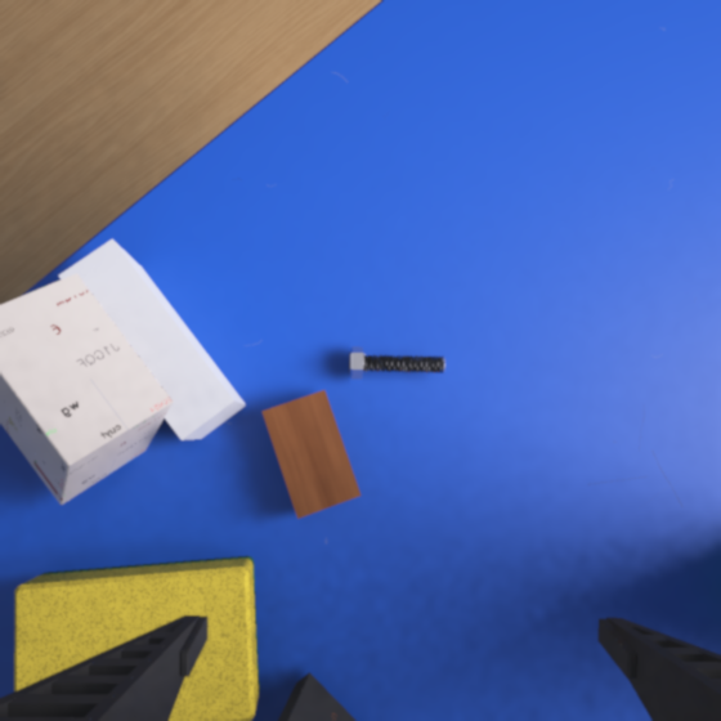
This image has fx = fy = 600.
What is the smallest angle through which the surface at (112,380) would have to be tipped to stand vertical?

Roughly 62 deg.

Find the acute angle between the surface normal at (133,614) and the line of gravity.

Roughly 0 deg.

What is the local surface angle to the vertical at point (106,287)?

Roughly 90 deg.

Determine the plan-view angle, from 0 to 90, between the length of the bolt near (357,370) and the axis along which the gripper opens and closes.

Roughly 0 deg.

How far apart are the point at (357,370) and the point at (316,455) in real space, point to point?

Roughly 5.0 cm.

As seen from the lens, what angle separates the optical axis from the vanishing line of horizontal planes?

Roughly 82 deg.

